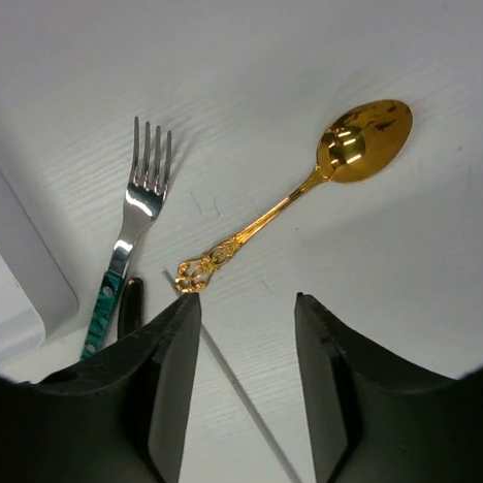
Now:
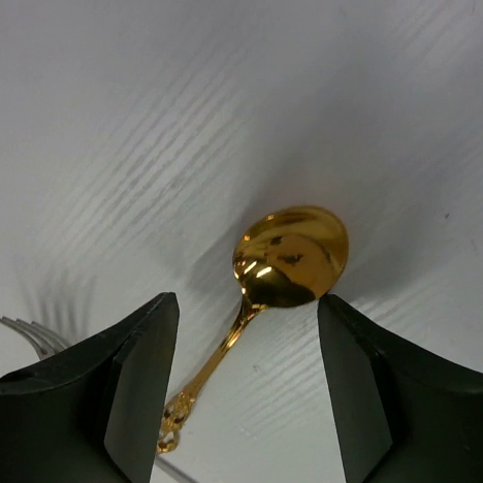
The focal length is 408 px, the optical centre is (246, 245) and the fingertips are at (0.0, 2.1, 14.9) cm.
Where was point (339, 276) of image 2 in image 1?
[388, 164]
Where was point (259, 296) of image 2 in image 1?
[328, 167]
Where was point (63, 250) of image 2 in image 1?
[194, 100]
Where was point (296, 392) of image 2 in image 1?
[319, 257]
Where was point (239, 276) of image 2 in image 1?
[321, 148]
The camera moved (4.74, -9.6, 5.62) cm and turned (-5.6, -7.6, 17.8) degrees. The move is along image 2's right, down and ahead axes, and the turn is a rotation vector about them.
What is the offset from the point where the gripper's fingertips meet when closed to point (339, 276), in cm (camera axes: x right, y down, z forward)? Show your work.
Same point in image 1: (388, 164)
Lens distortion: small
With the camera's turn undone = (388, 164) rotated by (5.6, 7.6, -17.8) degrees = (415, 64)
Shift in y = 64 - 276 = -212 px
Pixels from centre = 64 - 245 = -181 px
Depth = (focal length · move down - pixels from centre · move ahead) / shift = (408 · (-9.6) - (-181) · 5.62) / (-212) = (-3916.8 - (-1017.22)) / (-212) = -2899.58 / (-212) = 13.7 cm
Right of the camera = (x - centre x) · depth / focal length = (339 - 246) · 13.7 / 408 = 3.1 cm
Down from the camera = (y - centre y) · depth / focal length = (276 - 245) · 13.7 / 408 = 1.0 cm
From the fingertips = (right, down, depth) - fingertips = (3.1, 1.0, 13.7) - (0.0, 2.1, 14.9) = (3.1, -1.1, -1.2) cm
Between the fingers? maybe
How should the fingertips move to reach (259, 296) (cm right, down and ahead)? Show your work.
Same point in image 1: (328, 167)
Lens distortion: small
With the camera's turn undone = (328, 167) rotated by (5.6, 7.6, -17.8) degrees = (352, 90)
Shift in y = 90 - 296 = -206 px
Pixels from centre = 90 - 245 = -155 px
Depth = (focal length · move down - pixels from centre · move ahead) / shift = (408 · (-9.6) - (-155) · 5.62) / (-206) = (-3916.8 - (-871.1)) / (-206) = -3045.7 / (-206) = 14.8 cm
Right of the camera = (x - centre x) · depth / focal length = (259 - 246) · 14.8 / 408 = 0.5 cm
Down from the camera = (y - centre y) · depth / focal length = (296 - 245) · 14.8 / 408 = 1.9 cm
From the fingertips = (right, down, depth) - fingertips = (0.5, 1.9, 14.8) - (0.0, 2.1, 14.9) = (0.5, -0.2, -0.1) cm
Between the fingers? yes
